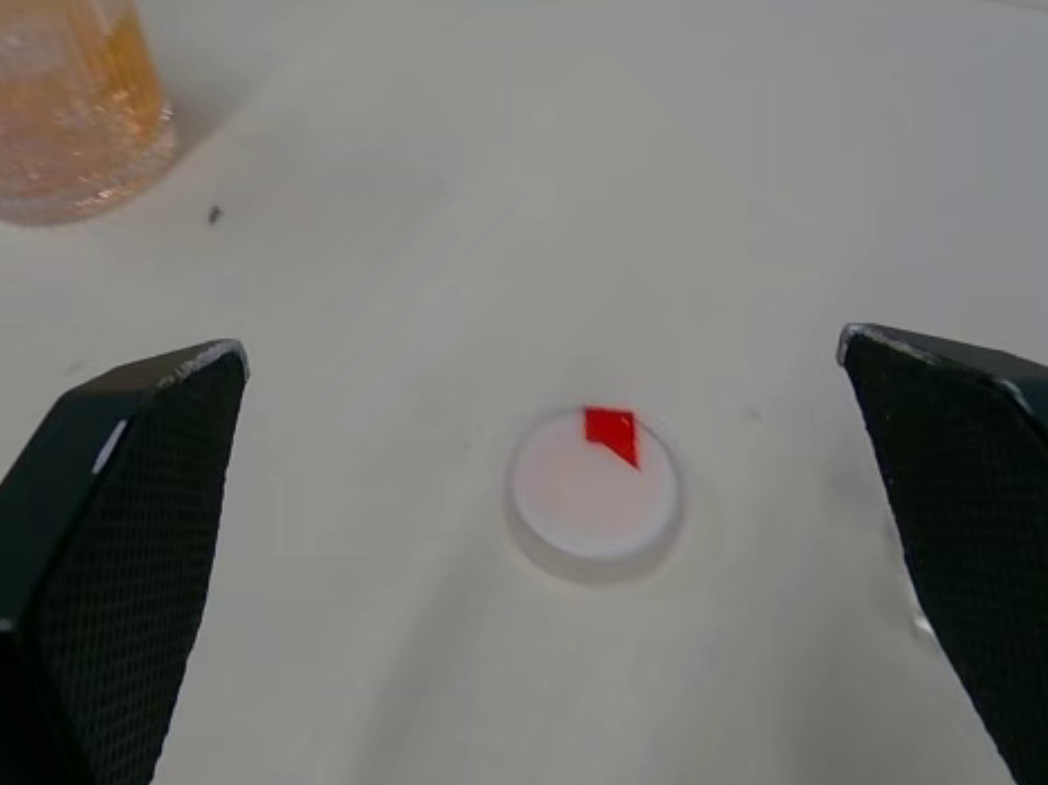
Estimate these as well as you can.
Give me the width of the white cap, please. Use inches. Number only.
1.5
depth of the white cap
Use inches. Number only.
7.3
